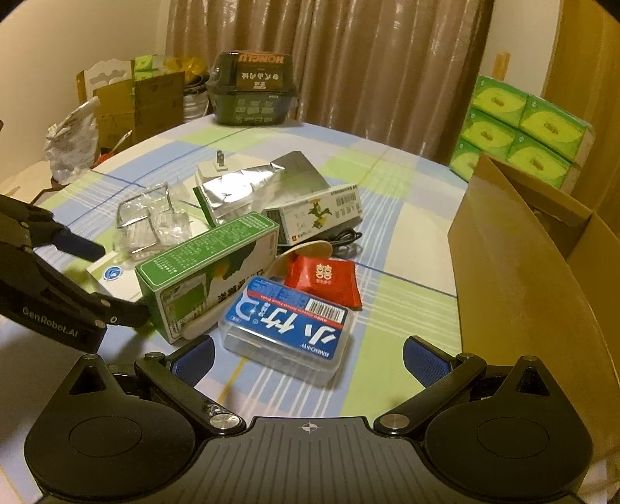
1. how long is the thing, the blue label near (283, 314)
74 mm
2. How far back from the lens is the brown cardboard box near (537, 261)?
143 mm
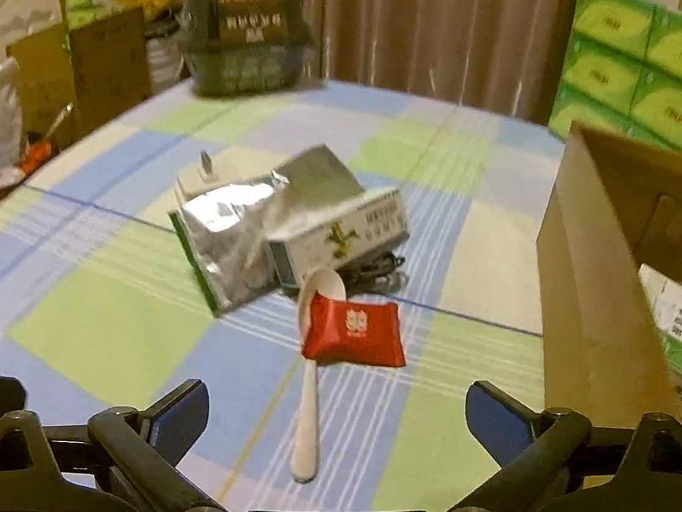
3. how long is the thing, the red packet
61 mm
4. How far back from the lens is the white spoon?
329 mm
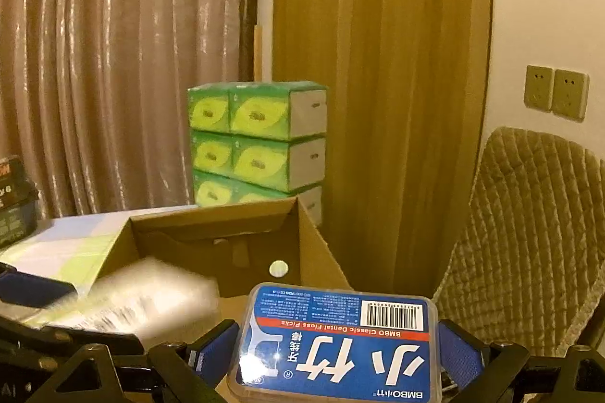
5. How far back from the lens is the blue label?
123 mm
